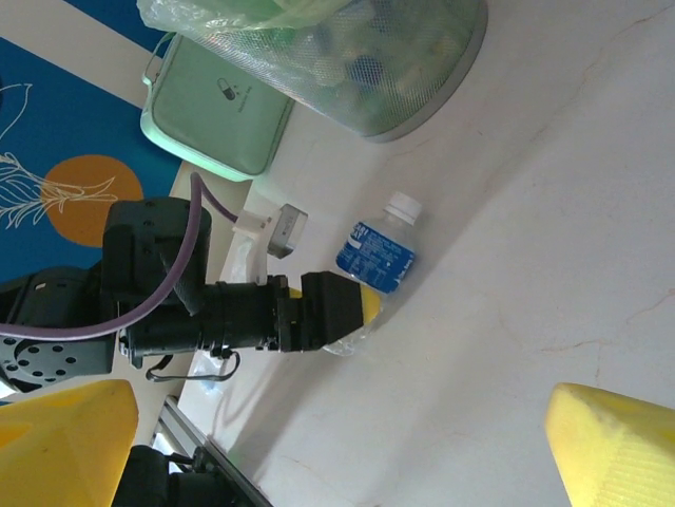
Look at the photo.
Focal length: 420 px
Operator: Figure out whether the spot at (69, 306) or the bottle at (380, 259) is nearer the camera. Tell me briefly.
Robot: Closer: the spot at (69, 306)
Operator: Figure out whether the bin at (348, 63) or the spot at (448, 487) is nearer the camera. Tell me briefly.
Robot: Closer: the spot at (448, 487)
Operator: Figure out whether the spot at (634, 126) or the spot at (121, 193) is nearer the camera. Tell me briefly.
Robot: Closer: the spot at (634, 126)
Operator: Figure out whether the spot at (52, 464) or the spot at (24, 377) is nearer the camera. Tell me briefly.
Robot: Closer: the spot at (52, 464)
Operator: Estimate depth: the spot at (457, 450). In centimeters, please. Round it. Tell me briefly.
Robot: It's roughly 30 cm from the lens.
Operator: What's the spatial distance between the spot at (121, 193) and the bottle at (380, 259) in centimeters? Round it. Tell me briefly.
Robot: Straight line: 57 cm.
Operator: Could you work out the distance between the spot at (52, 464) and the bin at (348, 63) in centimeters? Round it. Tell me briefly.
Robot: Roughly 40 cm.
